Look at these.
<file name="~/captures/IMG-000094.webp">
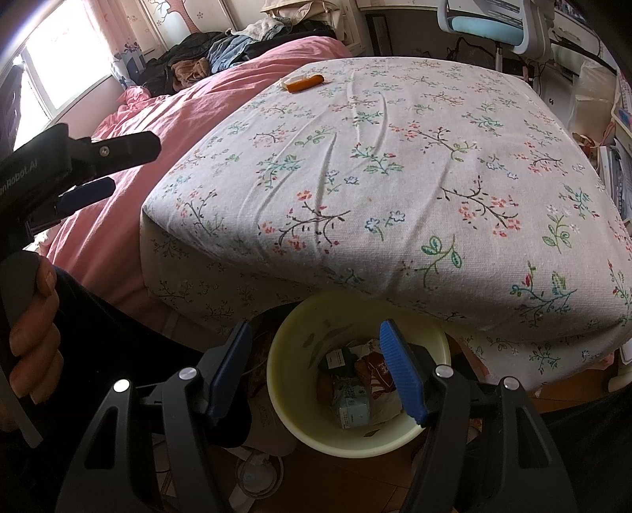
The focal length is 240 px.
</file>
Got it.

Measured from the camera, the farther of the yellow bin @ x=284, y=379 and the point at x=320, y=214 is the yellow bin @ x=284, y=379.
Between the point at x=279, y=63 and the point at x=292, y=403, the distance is twenty-six inches.
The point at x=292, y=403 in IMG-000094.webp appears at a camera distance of eleven inches.
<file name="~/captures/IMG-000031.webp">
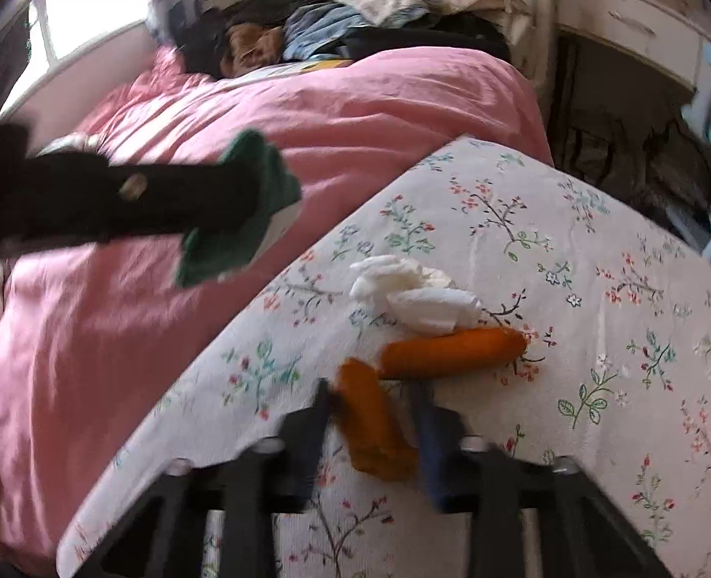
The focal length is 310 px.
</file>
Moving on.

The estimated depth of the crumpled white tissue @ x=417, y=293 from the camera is five inches.
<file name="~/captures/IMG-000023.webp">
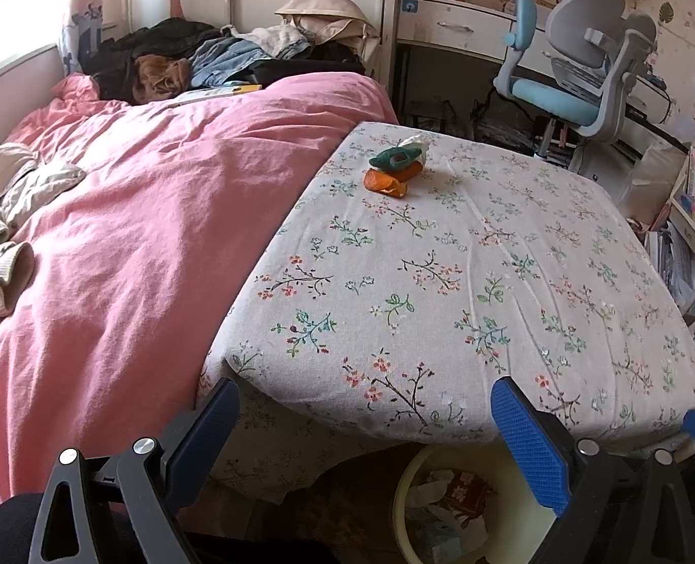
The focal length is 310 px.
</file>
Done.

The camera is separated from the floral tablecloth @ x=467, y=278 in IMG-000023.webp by ten inches.
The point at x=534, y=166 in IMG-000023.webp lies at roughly eighteen inches from the camera.
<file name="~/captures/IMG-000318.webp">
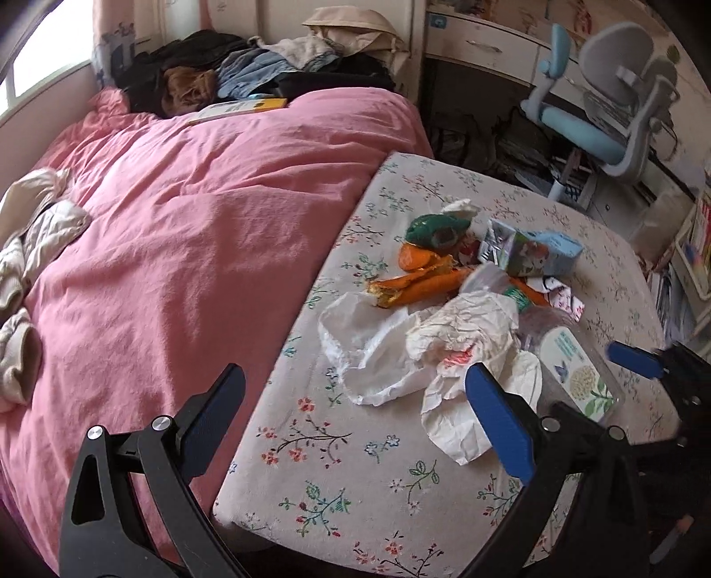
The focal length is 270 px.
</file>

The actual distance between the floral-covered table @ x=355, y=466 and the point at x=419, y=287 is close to six inches.
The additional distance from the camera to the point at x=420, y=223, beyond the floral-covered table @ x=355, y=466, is four inches.
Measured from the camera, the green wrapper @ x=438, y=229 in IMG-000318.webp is nine inches away.
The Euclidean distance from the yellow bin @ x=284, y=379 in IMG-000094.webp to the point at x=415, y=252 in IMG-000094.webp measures ten inches.
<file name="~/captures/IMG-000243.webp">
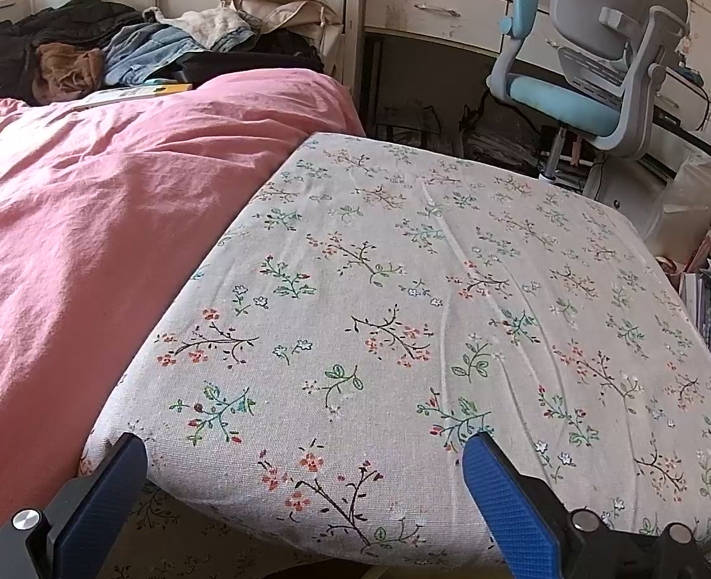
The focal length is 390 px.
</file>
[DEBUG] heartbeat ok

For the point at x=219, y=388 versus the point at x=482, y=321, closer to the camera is the point at x=219, y=388.
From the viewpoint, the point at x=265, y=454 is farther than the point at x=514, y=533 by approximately four inches.
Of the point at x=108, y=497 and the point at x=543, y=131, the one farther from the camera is the point at x=543, y=131.
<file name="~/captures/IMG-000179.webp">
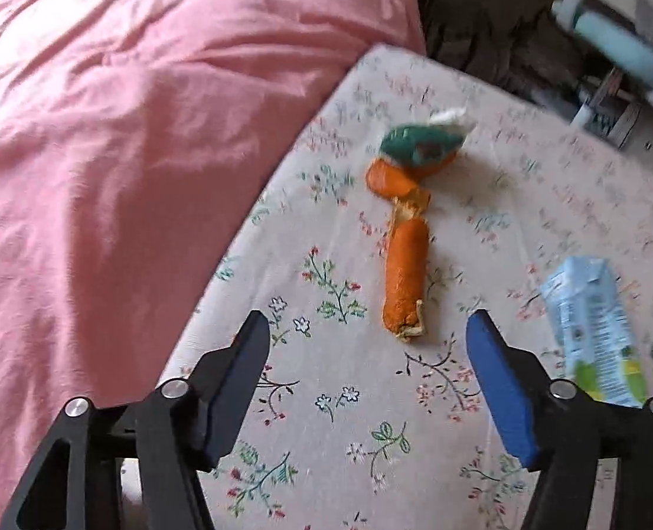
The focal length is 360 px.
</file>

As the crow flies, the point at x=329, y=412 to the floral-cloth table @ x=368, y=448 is one inch.
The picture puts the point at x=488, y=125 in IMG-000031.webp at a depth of twelve inches.
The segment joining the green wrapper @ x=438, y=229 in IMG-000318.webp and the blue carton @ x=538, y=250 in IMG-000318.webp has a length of four inches.
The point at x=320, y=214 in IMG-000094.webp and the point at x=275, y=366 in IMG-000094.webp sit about eight inches from each other.
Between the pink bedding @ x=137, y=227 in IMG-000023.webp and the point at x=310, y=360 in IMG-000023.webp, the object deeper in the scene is the pink bedding @ x=137, y=227 in IMG-000023.webp.
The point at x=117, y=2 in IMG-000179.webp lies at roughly twelve inches from the camera.
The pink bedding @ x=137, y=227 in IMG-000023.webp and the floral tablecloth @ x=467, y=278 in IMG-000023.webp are twelve inches apart.
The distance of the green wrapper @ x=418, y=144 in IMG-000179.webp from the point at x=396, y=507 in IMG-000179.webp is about nine inches.
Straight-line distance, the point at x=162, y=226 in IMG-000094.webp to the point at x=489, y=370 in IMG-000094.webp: seventeen inches.
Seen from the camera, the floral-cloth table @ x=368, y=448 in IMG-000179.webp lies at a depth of seven inches.
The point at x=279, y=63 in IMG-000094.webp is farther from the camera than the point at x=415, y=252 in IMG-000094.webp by twelve inches.
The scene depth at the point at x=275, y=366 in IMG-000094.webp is eleven inches.
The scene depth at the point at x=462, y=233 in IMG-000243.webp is fifteen inches.
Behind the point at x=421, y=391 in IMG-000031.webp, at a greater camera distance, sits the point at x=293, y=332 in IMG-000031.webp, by two inches.
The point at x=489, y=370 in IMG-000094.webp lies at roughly nine inches from the camera.
